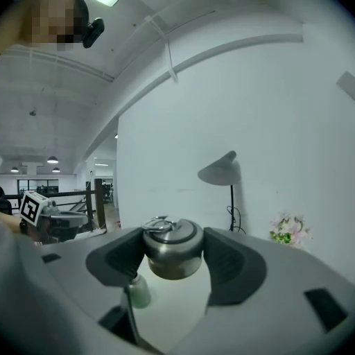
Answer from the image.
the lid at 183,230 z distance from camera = 8.5 centimetres
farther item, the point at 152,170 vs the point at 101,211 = The point at 101,211
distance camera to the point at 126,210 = 115.0 centimetres
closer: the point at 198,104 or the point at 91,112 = The point at 198,104
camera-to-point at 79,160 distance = 333.0 centimetres
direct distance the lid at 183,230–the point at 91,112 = 460.9 centimetres
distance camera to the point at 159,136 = 86.5 centimetres
